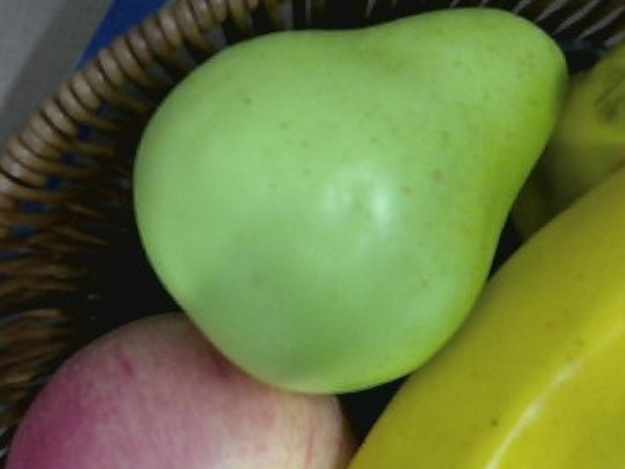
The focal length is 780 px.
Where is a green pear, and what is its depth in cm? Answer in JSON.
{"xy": [330, 177], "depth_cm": 12.8}
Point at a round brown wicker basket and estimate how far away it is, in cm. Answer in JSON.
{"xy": [39, 271], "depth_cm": 17.7}
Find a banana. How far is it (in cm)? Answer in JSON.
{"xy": [620, 109], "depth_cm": 14.8}
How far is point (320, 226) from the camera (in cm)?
12.8
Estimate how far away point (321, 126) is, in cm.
12.9
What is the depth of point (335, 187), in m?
0.128
